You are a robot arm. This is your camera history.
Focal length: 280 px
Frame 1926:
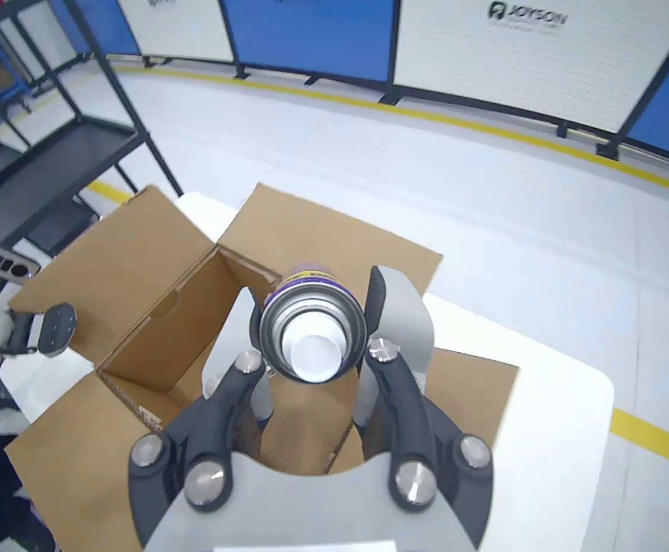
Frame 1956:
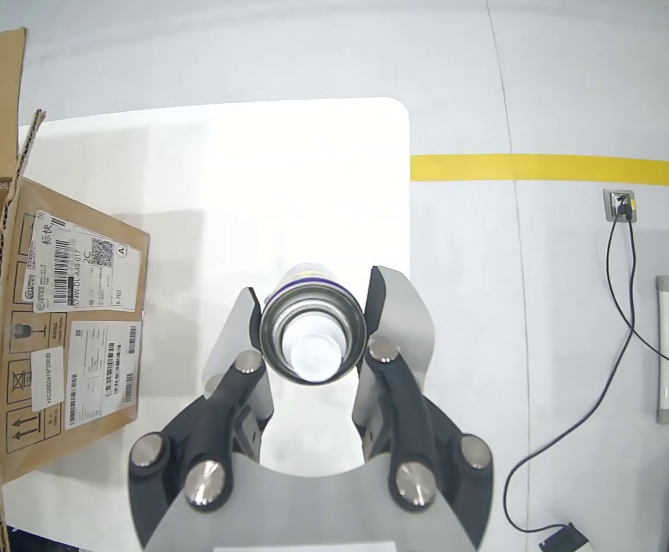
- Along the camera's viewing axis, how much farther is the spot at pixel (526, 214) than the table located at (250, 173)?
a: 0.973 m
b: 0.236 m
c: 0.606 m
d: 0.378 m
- c: 0.606 m
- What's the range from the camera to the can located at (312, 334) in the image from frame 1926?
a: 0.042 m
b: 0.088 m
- b: 0.088 m
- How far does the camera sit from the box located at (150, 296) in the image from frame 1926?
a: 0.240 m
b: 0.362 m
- b: 0.362 m
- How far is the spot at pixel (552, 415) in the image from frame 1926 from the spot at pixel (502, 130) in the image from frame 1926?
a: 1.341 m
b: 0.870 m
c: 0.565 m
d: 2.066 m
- d: 2.066 m
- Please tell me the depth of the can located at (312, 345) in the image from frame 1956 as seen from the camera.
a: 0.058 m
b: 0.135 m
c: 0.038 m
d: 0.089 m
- d: 0.089 m
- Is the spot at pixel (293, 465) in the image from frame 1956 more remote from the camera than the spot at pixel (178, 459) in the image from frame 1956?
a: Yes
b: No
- a: Yes
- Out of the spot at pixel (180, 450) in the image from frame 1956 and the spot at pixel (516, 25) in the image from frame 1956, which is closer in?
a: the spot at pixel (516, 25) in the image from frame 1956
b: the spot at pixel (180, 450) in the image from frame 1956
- b: the spot at pixel (180, 450) in the image from frame 1956
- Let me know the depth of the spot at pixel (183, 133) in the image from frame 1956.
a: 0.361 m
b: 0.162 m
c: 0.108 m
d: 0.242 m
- a: 0.361 m
